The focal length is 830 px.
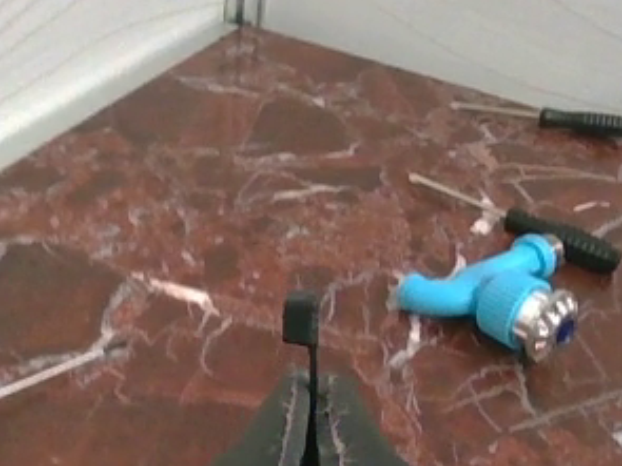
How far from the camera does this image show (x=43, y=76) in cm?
57.4

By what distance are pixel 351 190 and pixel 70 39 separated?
0.755 ft

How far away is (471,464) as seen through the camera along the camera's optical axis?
1.165 feet

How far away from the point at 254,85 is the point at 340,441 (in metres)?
0.563

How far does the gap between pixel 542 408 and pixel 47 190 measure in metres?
0.307

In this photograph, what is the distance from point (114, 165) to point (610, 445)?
33.3 cm

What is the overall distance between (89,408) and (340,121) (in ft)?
1.079

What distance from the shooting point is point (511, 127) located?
25.38 inches

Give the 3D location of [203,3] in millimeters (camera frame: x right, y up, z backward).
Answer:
(-97, 207, -762)

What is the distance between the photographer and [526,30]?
721mm

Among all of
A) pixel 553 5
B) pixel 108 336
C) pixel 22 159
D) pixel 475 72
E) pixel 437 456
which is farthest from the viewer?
pixel 475 72

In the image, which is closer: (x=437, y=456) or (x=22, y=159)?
(x=437, y=456)

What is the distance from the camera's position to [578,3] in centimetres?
69.4

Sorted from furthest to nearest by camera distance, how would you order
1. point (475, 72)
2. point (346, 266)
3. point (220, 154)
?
point (475, 72) > point (220, 154) > point (346, 266)

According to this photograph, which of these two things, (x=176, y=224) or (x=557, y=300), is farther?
(x=176, y=224)

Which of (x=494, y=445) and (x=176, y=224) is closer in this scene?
(x=494, y=445)

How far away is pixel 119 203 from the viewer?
1.612ft

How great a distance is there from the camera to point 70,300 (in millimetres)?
413

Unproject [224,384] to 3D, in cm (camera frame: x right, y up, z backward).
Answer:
(-4.0, -7.0, -37.7)

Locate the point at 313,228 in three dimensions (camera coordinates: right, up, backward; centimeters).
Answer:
(0.1, 0.2, -49.4)

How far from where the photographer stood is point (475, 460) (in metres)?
0.358

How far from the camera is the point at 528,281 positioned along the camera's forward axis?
16.24 inches

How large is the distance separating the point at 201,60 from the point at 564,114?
0.291m
